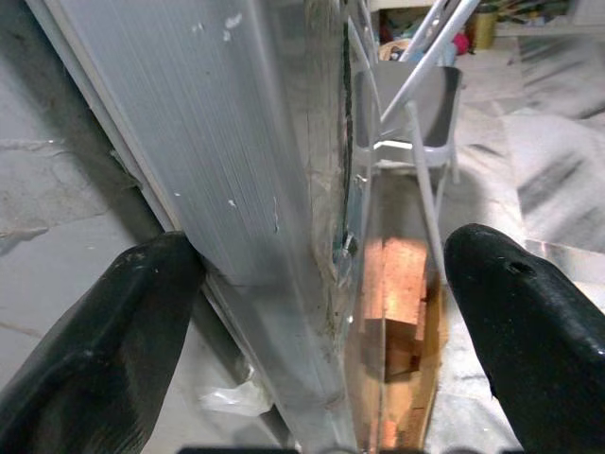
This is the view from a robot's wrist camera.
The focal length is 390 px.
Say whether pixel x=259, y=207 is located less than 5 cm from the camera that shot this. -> no
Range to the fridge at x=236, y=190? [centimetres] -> 7.7
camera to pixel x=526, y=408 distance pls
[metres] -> 0.070
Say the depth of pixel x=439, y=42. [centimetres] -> 58.7
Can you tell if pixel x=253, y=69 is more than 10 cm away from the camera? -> no
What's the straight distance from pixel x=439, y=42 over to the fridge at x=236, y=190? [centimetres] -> 62.0
